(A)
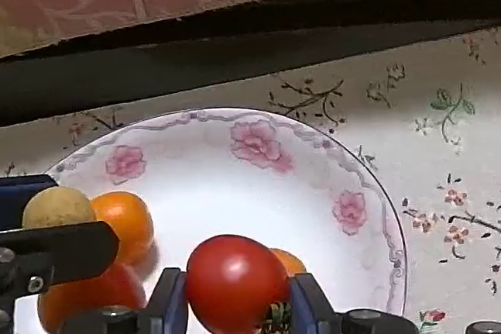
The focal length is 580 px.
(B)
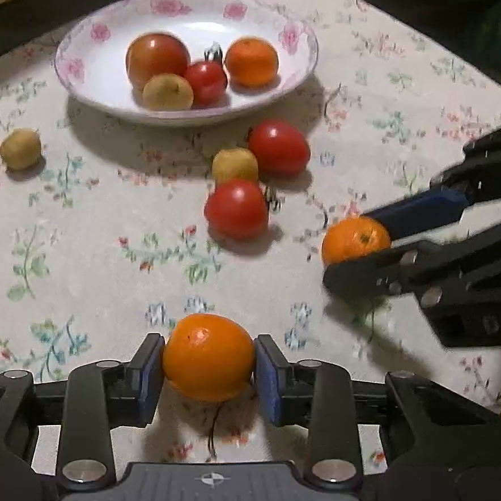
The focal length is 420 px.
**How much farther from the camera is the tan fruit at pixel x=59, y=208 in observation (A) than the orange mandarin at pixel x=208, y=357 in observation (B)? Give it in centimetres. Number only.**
4.0

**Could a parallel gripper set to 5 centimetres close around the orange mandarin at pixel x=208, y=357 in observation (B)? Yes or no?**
yes

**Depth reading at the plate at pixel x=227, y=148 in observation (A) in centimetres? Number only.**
26.6

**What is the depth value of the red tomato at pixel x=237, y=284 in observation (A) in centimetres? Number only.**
13.2

